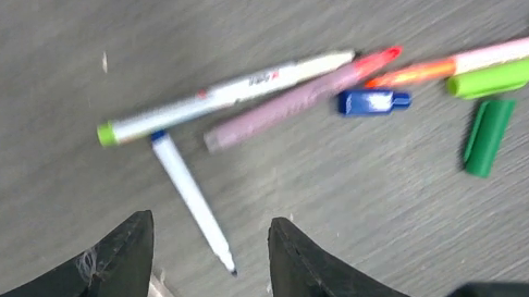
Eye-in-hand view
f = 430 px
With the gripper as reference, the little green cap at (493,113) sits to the right.
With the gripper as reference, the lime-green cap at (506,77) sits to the right.
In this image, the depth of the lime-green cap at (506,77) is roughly eight inches.
